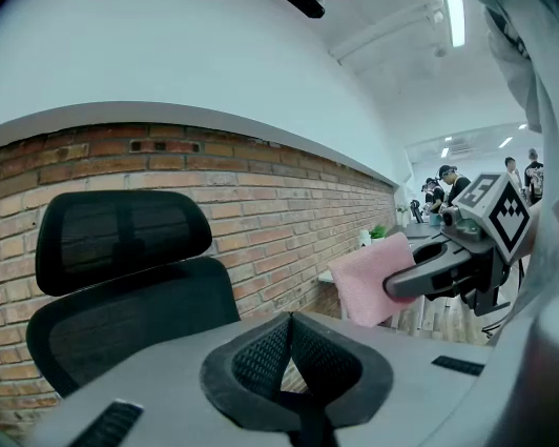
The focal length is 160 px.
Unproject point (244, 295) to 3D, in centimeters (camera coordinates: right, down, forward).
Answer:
(-13.8, 27.2, 56.6)

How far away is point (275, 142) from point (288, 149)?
86mm

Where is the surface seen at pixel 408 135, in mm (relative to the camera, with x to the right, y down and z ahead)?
(2422, -1757, 2320)

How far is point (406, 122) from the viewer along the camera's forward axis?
2.26 metres

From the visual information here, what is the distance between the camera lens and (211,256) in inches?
20.24

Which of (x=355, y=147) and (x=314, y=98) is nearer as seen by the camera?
(x=314, y=98)

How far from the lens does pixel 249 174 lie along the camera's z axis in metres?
0.65

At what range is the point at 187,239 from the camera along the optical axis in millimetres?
358

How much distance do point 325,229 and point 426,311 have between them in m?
1.49

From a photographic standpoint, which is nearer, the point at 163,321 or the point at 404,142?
the point at 163,321

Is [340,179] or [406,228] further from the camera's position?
[406,228]

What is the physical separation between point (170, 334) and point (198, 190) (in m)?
0.44

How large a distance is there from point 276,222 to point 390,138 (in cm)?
316.3

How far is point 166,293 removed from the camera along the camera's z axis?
13.32 inches

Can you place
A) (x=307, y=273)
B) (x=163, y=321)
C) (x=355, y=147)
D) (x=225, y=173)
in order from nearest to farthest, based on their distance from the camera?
(x=163, y=321) → (x=225, y=173) → (x=307, y=273) → (x=355, y=147)

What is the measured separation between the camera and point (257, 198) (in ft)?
2.19

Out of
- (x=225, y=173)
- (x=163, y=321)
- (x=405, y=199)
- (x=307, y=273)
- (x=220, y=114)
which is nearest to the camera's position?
(x=163, y=321)

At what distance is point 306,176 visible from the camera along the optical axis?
0.89m

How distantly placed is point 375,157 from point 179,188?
175.5 cm

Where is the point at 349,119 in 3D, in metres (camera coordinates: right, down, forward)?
(0.558, -0.868, 1.121)

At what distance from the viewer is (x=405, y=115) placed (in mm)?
2213

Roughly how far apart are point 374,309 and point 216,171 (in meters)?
0.61

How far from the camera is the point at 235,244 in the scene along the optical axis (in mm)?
577
